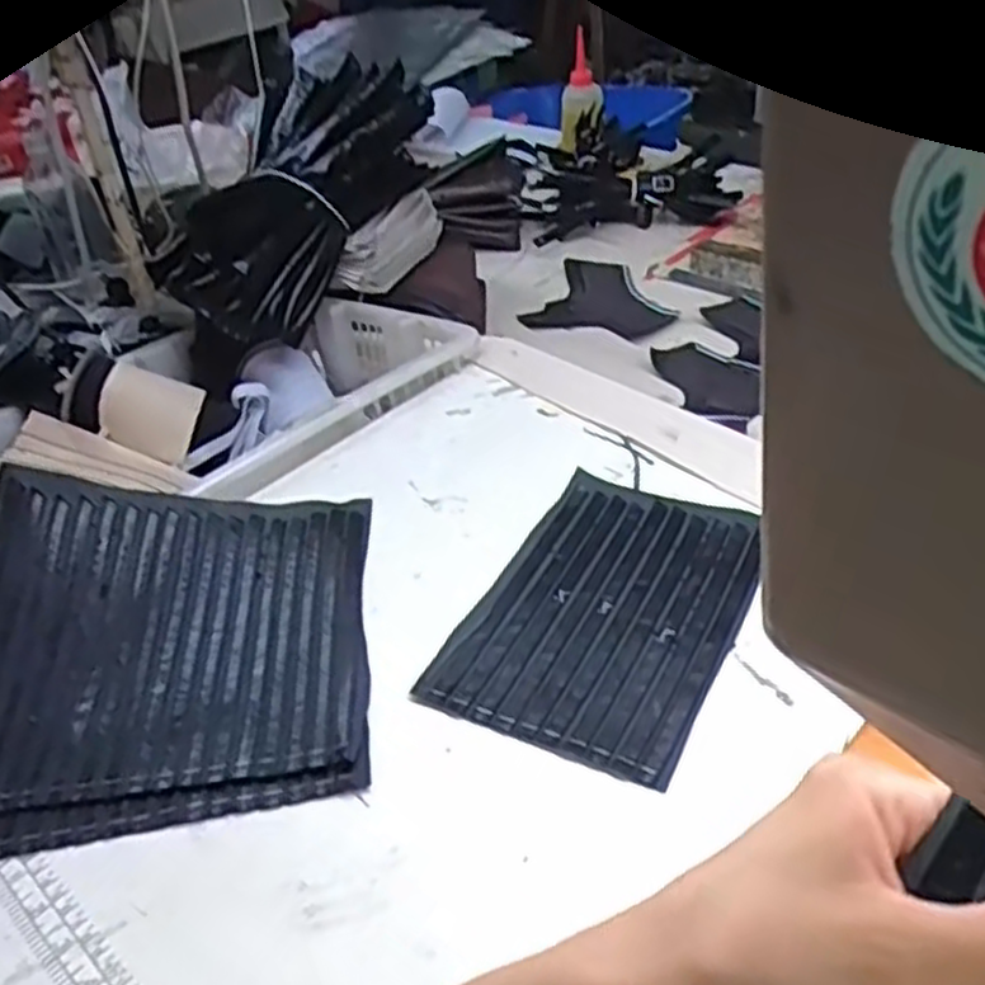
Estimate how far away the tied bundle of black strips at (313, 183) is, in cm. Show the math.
Opposite edges: (402, 66), (204, 321)
True size ≈ 30.1 cm
Size in the image = √((402 - 204)² + (321 - 66)²) = 323 px
Focal length ≈ 970 px
Distance = focal length · true size / size in the image = 970 · 30.1 / 323 = 90.4 cm
